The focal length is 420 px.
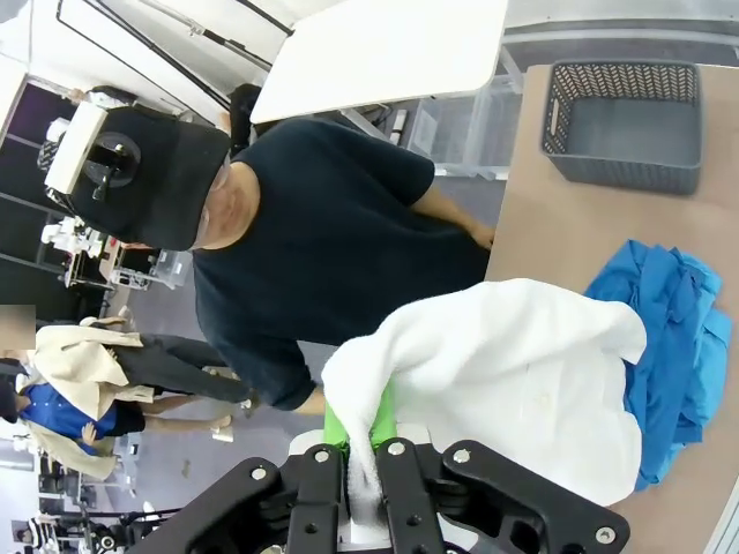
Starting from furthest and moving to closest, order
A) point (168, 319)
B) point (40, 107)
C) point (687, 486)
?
1. point (40, 107)
2. point (168, 319)
3. point (687, 486)

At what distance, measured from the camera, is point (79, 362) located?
1.680m

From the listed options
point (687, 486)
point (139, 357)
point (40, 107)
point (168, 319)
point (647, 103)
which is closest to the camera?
point (687, 486)

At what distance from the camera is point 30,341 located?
64.71 inches

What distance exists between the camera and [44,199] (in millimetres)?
4752

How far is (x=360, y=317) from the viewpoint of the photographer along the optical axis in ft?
2.528

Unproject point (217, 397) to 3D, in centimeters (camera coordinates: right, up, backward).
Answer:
(-93.5, -71.5, -236.7)

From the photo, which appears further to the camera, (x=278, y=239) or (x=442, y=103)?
(x=442, y=103)

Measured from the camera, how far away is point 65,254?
203.34 inches

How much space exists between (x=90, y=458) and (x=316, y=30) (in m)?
2.538

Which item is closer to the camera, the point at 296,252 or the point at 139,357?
the point at 296,252

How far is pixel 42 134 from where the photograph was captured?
176.07 inches

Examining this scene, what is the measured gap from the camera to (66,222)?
11.659 ft

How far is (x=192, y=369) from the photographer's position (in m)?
2.242

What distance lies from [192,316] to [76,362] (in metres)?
1.913

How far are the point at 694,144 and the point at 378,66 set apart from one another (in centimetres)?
98.3

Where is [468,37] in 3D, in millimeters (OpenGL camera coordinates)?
(276, 691, -1029)

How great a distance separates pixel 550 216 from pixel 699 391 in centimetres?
44.1

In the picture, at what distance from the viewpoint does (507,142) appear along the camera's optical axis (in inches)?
71.91

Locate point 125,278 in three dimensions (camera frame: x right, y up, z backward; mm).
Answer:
(-2763, 19, -4147)

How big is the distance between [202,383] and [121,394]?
49.9cm

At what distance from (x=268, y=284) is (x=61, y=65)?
208.94 inches

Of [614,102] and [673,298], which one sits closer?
[673,298]
